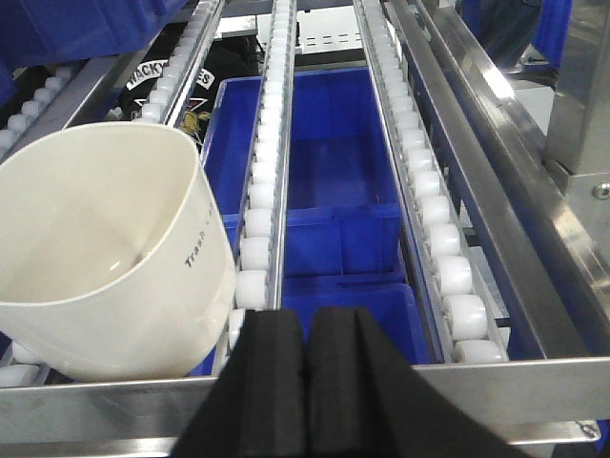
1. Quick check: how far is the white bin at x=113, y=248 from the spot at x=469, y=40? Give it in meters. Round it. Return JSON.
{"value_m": 0.51}
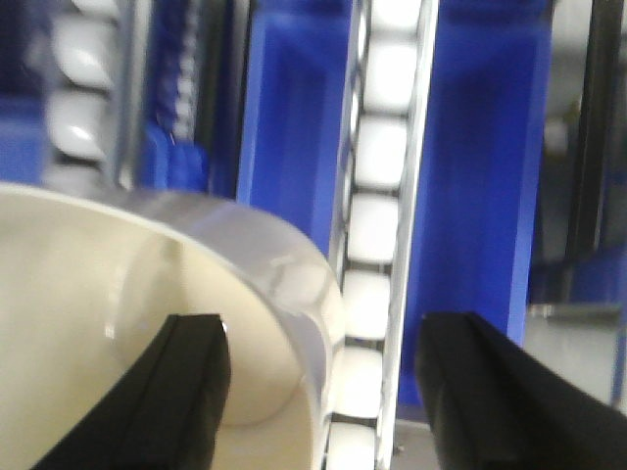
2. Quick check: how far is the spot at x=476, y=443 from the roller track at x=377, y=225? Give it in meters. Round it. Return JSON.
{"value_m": 0.15}
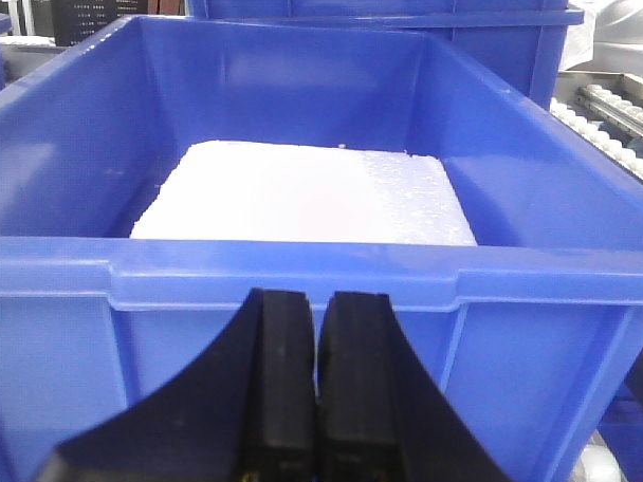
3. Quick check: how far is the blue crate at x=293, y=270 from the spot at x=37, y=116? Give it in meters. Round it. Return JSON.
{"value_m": 0.24}
